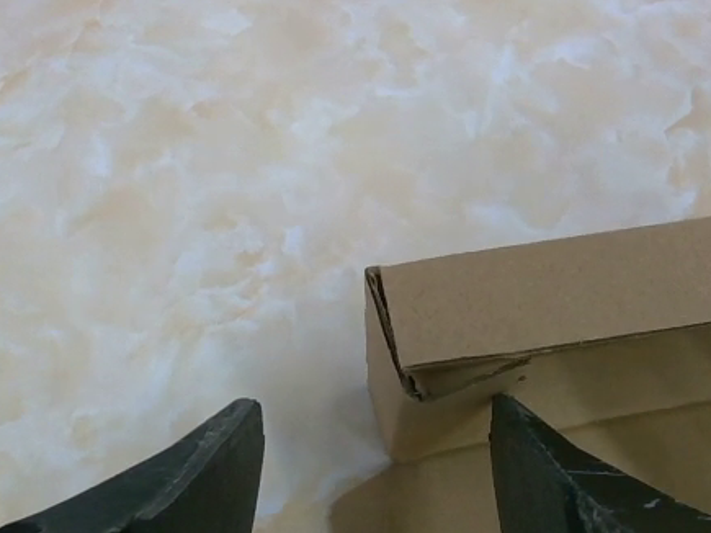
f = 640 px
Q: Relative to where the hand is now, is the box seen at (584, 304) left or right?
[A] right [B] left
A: [A] right
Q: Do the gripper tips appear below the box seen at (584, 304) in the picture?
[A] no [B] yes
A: [B] yes
